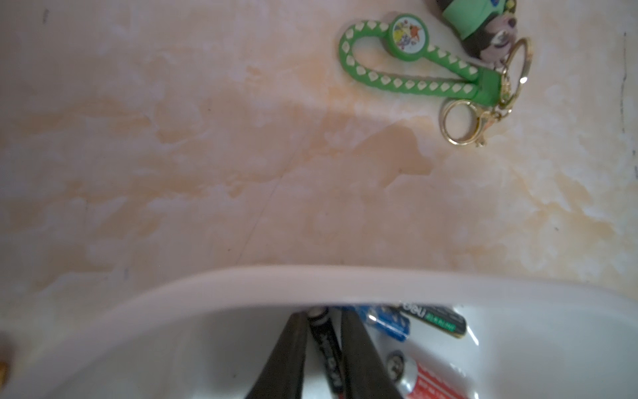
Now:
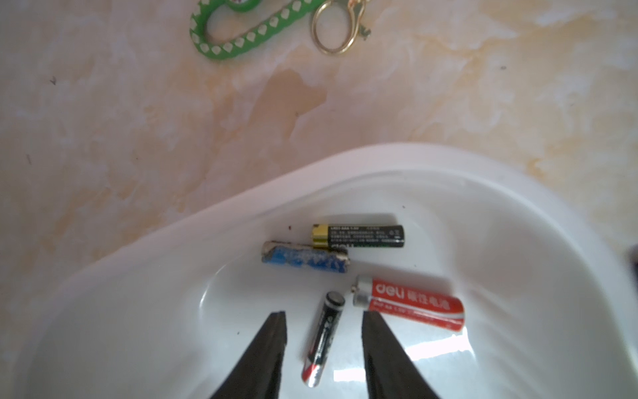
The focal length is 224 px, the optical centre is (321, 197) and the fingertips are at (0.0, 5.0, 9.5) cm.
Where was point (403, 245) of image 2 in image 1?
[459, 337]
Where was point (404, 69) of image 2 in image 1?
[495, 188]
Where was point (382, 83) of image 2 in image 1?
[476, 189]
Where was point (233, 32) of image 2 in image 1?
[376, 65]
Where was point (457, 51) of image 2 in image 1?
[533, 198]
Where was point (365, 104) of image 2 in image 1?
[458, 197]
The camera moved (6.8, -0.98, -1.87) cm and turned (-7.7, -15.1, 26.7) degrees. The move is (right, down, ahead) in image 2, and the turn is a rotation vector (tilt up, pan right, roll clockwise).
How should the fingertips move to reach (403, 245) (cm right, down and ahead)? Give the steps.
Match in image 1: (459, 337)
Lens distortion: small
Corrected for the turn = (459, 337) rotated by (7.7, 15.1, -26.7) degrees = (602, 225)
Shift in x = 602 - 403 = 199 px
Pixels from centre = 602 - 321 = 281 px
Depth = (focal length * move right - pixels from centre * move ahead) / shift = (224 * 6.8 - 281 * (-1.87)) / 199 = (1523.2 - (-525.47)) / 199 = 2048.67 / 199 = 10.3 cm
Right of the camera = (x - centre x) * depth / focal length = (403 - 321) * 10.3 / 224 = 3.8 cm
Down from the camera = (y - centre y) * depth / focal length = (245 - 197) * 10.3 / 224 = 2.2 cm
From the fingertips = (right, down, depth) - fingertips = (3.8, 2.2, 10.3) - (0.0, 5.0, 9.5) = (3.8, -2.8, 0.8) cm
Is that point where the fingertips would close? no
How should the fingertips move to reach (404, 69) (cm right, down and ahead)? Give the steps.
Match in image 1: (495, 188)
Lens distortion: small
Corrected for the turn = (495, 188) rotated by (7.7, 15.1, -26.7) degrees = (586, 29)
Shift in x = 586 - 404 = 182 px
Pixels from centre = 586 - 321 = 265 px
Depth = (focal length * move right - pixels from centre * move ahead) / shift = (224 * 6.8 - 265 * (-1.87)) / 182 = (1523.2 - (-495.55)) / 182 = 2018.75 / 182 = 11.1 cm
Right of the camera: about 4.1 cm
Down from the camera: about -5.9 cm
From the fingertips = (right, down, depth) - fingertips = (4.1, -5.9, 11.1) - (0.0, 5.0, 9.5) = (4.1, -10.9, 1.6) cm
Is that point where the fingertips would close? no
